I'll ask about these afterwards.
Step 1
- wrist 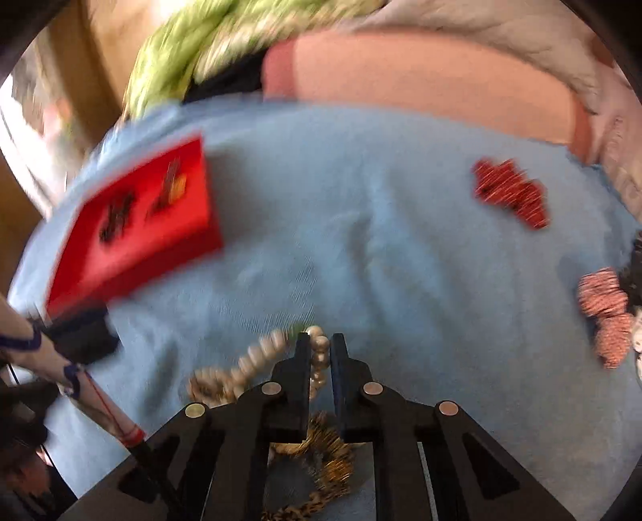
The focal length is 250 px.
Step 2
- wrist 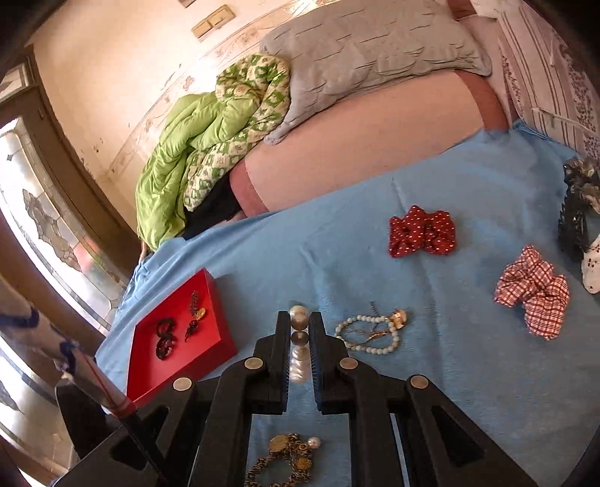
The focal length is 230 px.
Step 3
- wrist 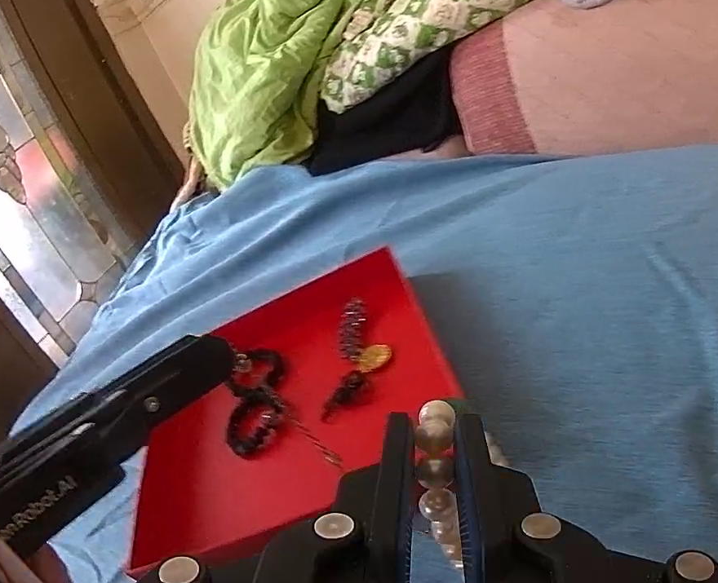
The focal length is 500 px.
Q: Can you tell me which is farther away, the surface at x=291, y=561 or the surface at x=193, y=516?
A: the surface at x=193, y=516
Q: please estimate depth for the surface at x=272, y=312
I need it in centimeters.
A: about 44.8 cm
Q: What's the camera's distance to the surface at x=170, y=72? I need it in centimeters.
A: about 118.1 cm
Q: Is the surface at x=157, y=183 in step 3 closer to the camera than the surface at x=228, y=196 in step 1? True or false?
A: false
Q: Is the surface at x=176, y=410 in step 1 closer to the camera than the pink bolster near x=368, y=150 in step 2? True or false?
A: true
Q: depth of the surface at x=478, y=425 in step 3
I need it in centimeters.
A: about 11.2 cm
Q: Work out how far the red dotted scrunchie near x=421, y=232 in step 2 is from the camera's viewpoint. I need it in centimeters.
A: about 23.8 cm
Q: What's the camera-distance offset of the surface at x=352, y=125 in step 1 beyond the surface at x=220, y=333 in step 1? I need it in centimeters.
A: about 15.3 cm
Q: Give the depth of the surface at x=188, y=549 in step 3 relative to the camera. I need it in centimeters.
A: about 29.3 cm
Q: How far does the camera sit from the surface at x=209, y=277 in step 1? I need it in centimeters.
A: about 18.3 cm
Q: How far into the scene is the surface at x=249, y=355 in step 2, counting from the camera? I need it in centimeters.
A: about 27.7 cm
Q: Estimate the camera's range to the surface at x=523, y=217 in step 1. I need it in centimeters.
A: about 17.3 cm
